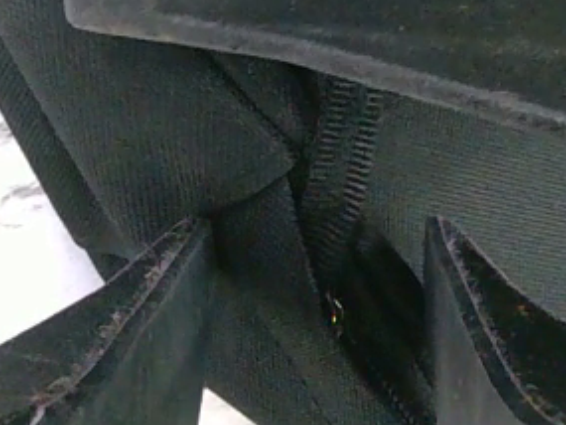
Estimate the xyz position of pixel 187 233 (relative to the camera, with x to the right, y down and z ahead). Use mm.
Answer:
(-14, 3, 136)

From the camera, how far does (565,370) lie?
8.1 centimetres

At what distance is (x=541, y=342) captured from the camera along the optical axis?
9.0 cm

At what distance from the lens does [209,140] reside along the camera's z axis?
0.15 meters

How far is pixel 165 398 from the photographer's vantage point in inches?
4.33

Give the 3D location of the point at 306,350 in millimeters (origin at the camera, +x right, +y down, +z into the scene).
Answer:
(5, 25, 163)

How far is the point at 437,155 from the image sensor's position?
181 millimetres

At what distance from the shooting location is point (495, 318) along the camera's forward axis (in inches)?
3.82

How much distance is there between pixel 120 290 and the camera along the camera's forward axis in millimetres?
111

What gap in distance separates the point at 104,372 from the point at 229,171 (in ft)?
0.24

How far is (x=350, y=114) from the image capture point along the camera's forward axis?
6.08 inches

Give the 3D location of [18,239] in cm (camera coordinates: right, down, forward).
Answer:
(-5.7, 0.5, 19.3)

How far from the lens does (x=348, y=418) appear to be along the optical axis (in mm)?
166
